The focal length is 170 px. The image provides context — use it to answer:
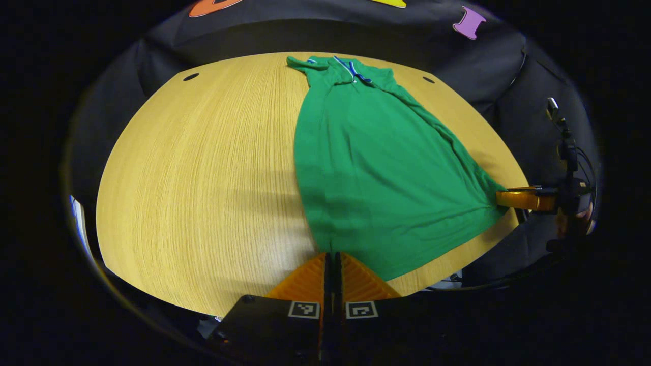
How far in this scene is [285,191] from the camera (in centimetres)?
15.5

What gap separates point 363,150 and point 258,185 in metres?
0.13

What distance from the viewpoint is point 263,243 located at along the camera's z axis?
0.13 metres

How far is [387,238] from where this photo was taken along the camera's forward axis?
5.76 inches

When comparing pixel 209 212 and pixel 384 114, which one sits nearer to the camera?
pixel 209 212

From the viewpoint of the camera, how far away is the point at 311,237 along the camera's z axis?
5.50 inches

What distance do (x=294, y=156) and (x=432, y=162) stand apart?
192mm

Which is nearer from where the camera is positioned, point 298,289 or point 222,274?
point 298,289

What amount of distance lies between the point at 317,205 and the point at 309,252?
5.1cm

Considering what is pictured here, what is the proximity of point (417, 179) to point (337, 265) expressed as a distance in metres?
0.15

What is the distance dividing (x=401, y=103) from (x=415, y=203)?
0.24 m

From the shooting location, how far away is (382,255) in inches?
5.50

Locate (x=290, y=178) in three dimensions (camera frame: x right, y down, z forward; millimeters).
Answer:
(-35, -8, 162)

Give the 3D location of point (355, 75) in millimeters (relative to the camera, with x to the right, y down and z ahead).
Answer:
(71, -290, 295)

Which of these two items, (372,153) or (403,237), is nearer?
(403,237)

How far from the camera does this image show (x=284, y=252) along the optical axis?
13.1cm

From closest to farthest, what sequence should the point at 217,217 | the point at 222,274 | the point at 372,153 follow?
the point at 222,274 < the point at 217,217 < the point at 372,153

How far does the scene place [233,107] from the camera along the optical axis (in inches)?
8.23

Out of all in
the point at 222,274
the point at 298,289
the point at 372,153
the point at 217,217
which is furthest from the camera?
the point at 372,153

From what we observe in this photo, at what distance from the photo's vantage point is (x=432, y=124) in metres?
0.24

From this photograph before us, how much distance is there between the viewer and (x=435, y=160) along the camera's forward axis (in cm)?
20.1

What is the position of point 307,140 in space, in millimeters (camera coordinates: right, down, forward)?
(-21, -60, 184)

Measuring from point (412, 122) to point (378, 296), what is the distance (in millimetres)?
283
